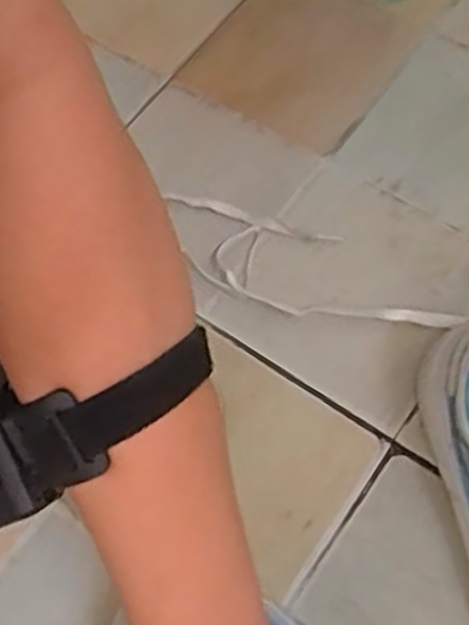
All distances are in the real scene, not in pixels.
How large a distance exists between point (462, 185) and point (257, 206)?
0.15 meters

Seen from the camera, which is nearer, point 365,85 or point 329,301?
point 329,301

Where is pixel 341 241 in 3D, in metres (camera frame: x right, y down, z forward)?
(0.075, -0.050, 0.560)

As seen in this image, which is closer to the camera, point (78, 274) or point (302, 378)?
point (78, 274)

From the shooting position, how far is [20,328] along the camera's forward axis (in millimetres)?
289

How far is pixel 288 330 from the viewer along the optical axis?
0.53m

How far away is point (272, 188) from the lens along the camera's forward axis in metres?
0.58

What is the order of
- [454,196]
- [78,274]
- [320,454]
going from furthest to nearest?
[454,196], [320,454], [78,274]

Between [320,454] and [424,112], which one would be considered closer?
[320,454]

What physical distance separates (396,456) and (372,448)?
15mm

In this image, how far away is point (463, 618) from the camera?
0.45 m

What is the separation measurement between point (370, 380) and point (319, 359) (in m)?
0.04

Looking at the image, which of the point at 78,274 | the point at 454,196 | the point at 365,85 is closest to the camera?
the point at 78,274

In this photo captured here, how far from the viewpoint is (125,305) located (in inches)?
11.26

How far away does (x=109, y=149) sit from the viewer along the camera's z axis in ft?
0.92

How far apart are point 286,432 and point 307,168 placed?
19.9cm

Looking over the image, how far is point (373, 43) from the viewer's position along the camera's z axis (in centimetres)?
65.9

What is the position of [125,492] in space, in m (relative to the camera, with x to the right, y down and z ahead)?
(-0.040, 0.066, 0.302)

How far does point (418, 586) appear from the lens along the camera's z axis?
46.0 cm

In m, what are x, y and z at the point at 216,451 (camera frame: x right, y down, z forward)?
(-0.007, 0.055, 0.323)

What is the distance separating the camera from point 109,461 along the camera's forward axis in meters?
0.30

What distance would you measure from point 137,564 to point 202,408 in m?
0.06

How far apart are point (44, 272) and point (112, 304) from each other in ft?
0.08
